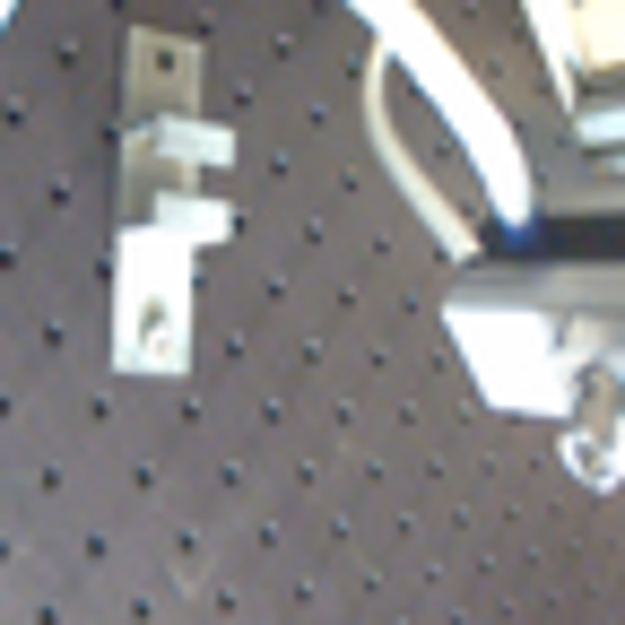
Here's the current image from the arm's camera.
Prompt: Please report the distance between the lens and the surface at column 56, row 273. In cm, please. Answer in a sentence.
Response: The estimated depth of the surface at column 56, row 273 from the camera is 28.8 cm.

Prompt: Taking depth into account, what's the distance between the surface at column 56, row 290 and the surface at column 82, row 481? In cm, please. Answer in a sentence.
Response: The estimated distance from the surface at column 82, row 481 to the surface at column 56, row 290 is 4.8 cm.

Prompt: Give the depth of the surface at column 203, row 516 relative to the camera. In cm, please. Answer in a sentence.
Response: Judging by eye, the surface at column 203, row 516 is 32.0 cm from the camera.

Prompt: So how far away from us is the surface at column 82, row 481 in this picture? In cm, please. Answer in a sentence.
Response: In this image, the depth of the surface at column 82, row 481 is roughly 29.2 cm.

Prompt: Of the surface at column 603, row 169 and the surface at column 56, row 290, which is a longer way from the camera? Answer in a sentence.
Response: When the surface at column 603, row 169 and the surface at column 56, row 290 are compared by camera distance, the farther is the surface at column 603, row 169.

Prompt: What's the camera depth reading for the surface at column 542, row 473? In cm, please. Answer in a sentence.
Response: The photo places the surface at column 542, row 473 at a depth of 43.4 cm.

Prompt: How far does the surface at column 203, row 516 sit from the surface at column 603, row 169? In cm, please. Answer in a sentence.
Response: Taking depth into account, the surface at column 603, row 169 and the surface at column 203, row 516 are 26.7 cm apart.

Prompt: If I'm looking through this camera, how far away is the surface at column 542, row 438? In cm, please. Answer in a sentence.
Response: The depth at the surface at column 542, row 438 is 43.5 cm.

